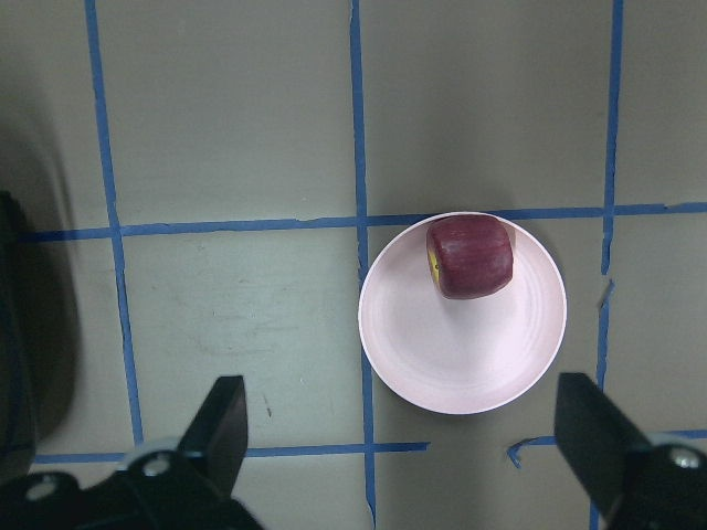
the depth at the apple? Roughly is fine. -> About 429 mm
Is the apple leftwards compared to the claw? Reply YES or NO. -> NO
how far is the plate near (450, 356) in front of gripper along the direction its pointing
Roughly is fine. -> About 346 mm
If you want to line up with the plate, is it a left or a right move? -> Right
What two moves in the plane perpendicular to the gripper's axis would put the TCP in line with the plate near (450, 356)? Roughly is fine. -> Right: 69 mm, then down: 129 mm
